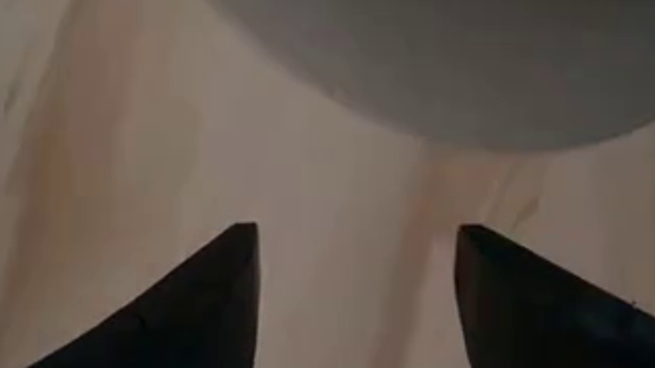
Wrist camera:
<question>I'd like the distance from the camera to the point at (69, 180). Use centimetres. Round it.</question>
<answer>The z-distance from the camera to the point at (69, 180) is 19 centimetres.</answer>
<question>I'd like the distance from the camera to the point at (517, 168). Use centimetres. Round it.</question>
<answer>The z-distance from the camera to the point at (517, 168) is 27 centimetres.</answer>
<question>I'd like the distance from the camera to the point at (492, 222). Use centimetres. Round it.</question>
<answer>The z-distance from the camera to the point at (492, 222) is 26 centimetres.</answer>
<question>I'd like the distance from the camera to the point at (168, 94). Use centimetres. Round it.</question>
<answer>The z-distance from the camera to the point at (168, 94) is 20 centimetres.</answer>
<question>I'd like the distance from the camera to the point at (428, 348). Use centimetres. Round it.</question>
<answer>The z-distance from the camera to the point at (428, 348) is 25 centimetres.</answer>
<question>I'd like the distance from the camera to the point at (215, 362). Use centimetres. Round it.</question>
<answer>The z-distance from the camera to the point at (215, 362) is 7 centimetres.</answer>
